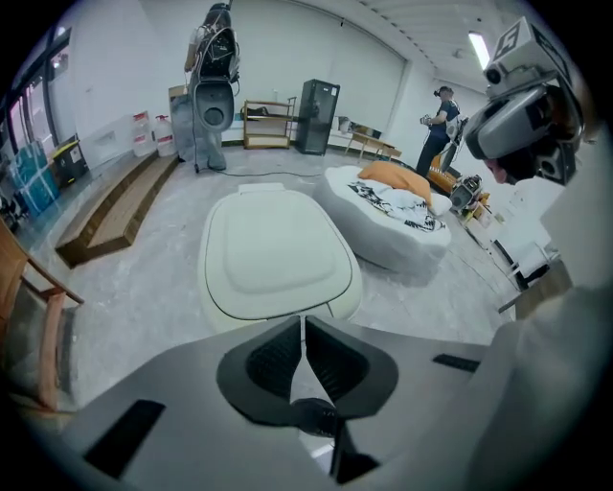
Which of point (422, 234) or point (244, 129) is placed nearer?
point (422, 234)

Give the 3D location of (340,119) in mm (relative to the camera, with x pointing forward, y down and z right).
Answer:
(2229, -2482, 678)

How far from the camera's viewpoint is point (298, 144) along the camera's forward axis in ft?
6.93

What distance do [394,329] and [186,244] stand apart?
1.07 metres

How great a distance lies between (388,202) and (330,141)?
2.55 m

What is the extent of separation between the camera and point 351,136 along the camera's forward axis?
2512 millimetres

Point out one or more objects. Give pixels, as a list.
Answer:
- lid [274, 254]
- low wooden platform [115, 206]

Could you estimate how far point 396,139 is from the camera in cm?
282.8

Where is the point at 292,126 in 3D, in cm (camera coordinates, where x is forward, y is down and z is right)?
(200.8, -203.3, -21.8)

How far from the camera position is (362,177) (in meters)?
0.94

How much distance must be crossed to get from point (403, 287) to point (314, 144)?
2242mm

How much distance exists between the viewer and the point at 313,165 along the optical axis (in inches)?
66.65

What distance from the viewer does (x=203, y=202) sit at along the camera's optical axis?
857 mm

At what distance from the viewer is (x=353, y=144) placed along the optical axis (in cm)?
267.6

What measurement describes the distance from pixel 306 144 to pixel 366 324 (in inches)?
92.67

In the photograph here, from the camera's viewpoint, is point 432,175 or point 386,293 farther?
point 432,175

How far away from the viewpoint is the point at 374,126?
262.0cm

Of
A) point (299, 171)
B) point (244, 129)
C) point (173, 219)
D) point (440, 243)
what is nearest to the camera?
point (440, 243)
